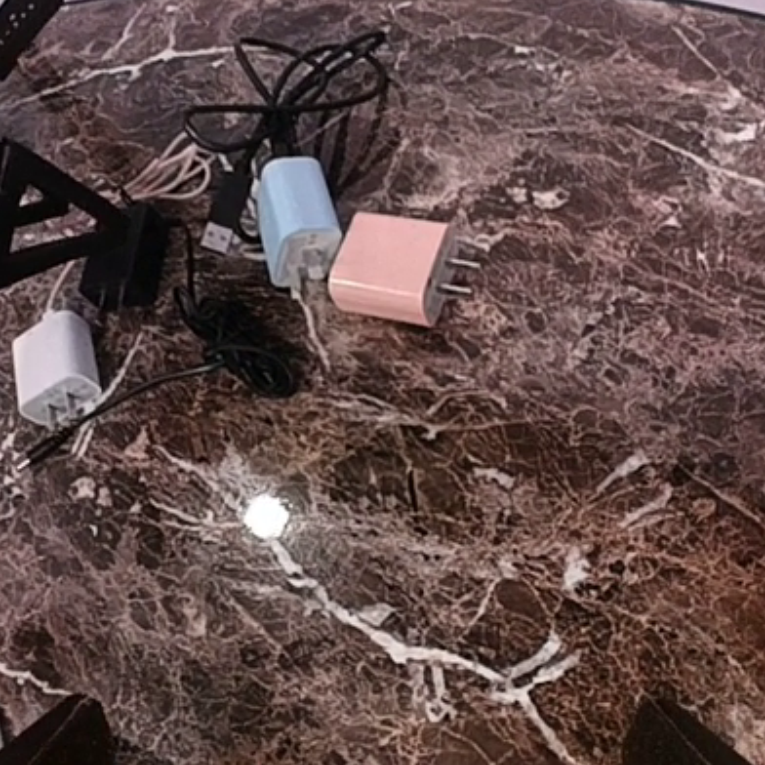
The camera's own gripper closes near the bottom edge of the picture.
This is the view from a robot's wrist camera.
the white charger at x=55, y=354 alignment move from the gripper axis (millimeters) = left: 154, down: 21
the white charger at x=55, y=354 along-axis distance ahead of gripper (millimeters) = 221
